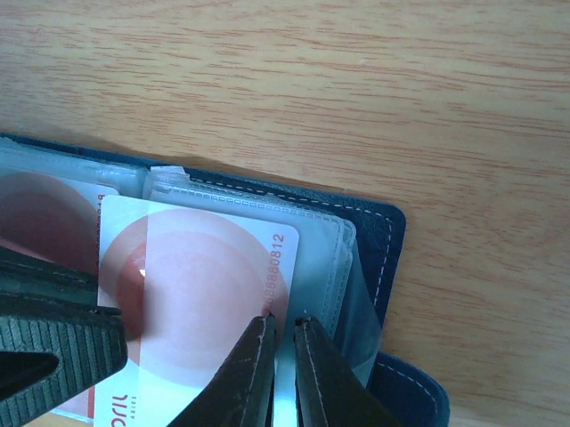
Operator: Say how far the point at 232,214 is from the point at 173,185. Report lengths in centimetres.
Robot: 1.9 centimetres.
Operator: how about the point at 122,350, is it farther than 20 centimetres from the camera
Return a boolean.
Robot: False
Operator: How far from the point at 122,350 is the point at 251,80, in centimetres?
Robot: 8.0 centimetres.
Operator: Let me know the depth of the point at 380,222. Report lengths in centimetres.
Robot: 8.7 centimetres.
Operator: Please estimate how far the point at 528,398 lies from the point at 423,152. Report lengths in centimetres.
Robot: 6.6 centimetres.
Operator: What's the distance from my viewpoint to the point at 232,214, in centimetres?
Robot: 9.1 centimetres.
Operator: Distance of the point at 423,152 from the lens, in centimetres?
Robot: 8.4 centimetres.
